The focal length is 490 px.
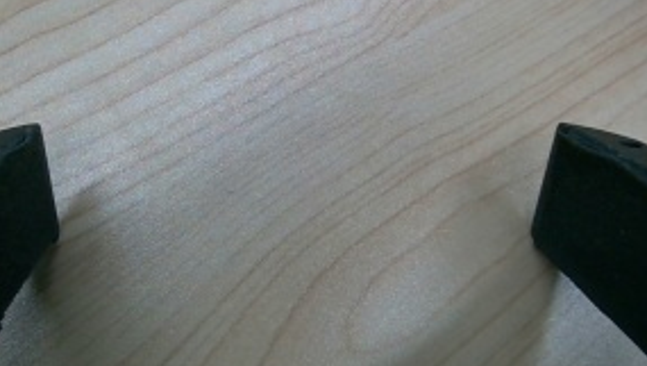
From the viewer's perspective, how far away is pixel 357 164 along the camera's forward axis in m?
0.104

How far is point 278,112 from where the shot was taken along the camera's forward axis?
105 mm

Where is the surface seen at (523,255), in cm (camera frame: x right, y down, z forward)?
(3.8, 1.4, 10.2)

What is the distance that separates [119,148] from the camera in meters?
0.097

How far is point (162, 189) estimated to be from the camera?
96 mm

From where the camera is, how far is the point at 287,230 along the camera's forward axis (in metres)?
0.097

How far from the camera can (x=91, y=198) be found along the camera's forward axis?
93mm

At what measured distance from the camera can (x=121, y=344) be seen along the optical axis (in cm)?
8.6

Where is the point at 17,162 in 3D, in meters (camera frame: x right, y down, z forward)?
(-0.046, -0.003, 0.069)

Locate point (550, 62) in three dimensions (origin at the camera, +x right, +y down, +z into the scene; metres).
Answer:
(0.051, -0.028, 0.119)

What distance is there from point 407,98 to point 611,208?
0.151 feet

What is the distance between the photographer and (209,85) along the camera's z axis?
0.344ft

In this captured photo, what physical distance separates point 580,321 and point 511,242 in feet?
0.059

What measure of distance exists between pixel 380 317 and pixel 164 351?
1.57 inches

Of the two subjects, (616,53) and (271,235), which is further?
(616,53)

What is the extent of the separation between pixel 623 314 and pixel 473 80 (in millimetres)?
56

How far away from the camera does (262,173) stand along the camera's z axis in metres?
0.100

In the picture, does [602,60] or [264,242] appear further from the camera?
[602,60]

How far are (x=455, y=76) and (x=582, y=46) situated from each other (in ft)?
0.106

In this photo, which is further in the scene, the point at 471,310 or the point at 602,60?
the point at 602,60

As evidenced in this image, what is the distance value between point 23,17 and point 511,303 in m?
0.121
